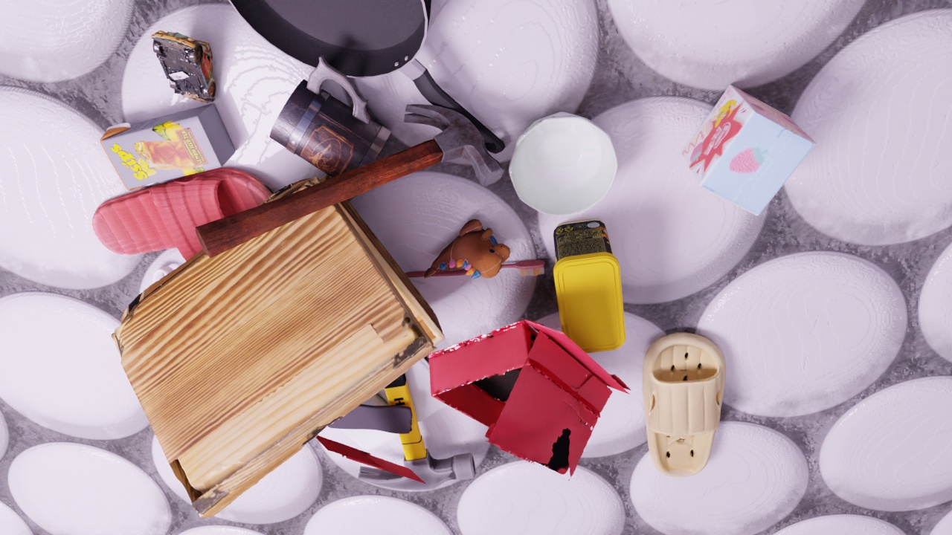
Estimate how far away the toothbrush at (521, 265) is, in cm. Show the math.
Opposite edges: (405, 272), (545, 270)
Real size parallel to the image plane ≈ 17.8 cm
Size in pixels = √((545 − 405)² + (272 − 270)²) = 140 px
Focal length ≈ 680 px
Distance from the camera = focal length × real size ÷ size in pixels = 680 × 17.8 ÷ 140 = 86.5 cm
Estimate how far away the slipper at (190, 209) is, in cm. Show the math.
Opposite edges: (101, 242), (271, 193)
Real size parallel to the image plane ≈ 21.5 cm
Size in pixels = √((271 − 101)² + (242 − 193)²) = 177 px
Distance from the camera = focal length × real size ÷ size in pixels = 680 × 21.5 ÷ 177 = 82.6 cm
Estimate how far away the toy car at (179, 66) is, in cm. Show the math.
Opposite edges: (183, 35), (183, 95)
Real size parallel to the image plane ≈ 6.5 cm
Size in pixels = 95 − 35 = 60 px
Distance from the camera = focal length × real size ÷ size in pixels = 680 × 6.5 ÷ 60 = 73.7 cm
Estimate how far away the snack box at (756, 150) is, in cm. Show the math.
Opposite edges: (775, 109), (715, 194)
Real size parallel to the image plane ≈ 11.1 cm
Size in pixels = √((775 − 715)² + (194 − 109)²) = 104 px
Distance from the camera = focal length × real size ÷ size in pixels = 680 × 11.1 ÷ 104 = 72.6 cm
